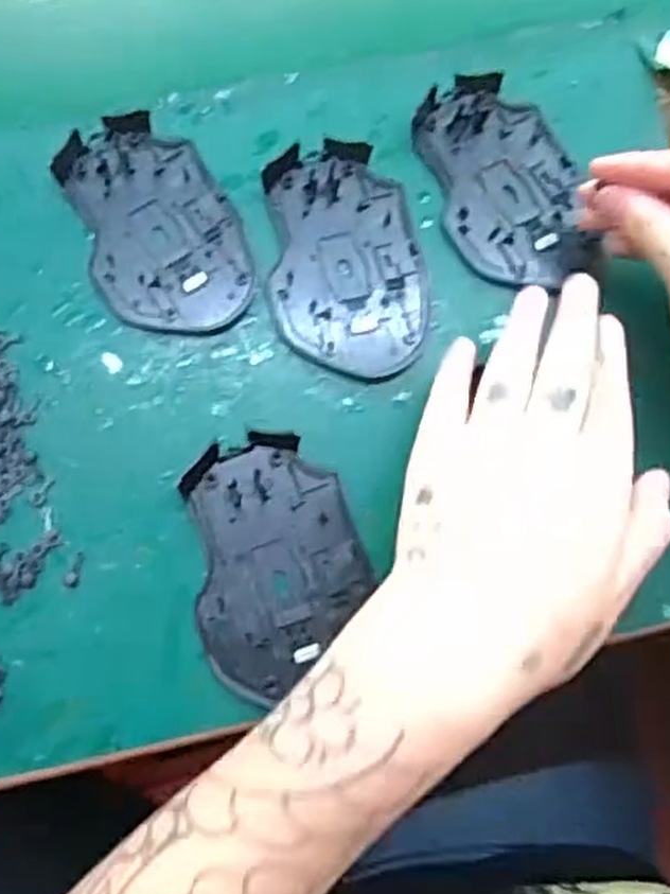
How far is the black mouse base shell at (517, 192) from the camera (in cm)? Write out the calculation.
Edges: (464, 75), (546, 287)
Physical span ~ 11.1 cm
Span in pixels = sqrt((546 - 464)**2 + (287 - 75)**2) = 227 px
Focal length ~ 830 px
Depth = focal length * physical span / span in pixels = 830 * 11.1 / 227 = 40.6 cm
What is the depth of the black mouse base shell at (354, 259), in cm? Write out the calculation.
Edges: (339, 140), (353, 379)
Physical span ~ 11.2 cm
Span in pixels = sqrt((353 - 339)**2 + (379 - 140)**2) = 239 px
Depth = focal length * physical span / span in pixels = 830 * 11.2 / 239 = 38.9 cm
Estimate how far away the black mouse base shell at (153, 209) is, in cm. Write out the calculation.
Edges: (115, 115), (197, 336)
Physical span ~ 11.2 cm
Span in pixels = sqrt((197 - 115)**2 + (336 - 115)**2) = 236 px
Depth = focal length * physical span / span in pixels = 830 * 11.2 / 236 = 39.4 cm
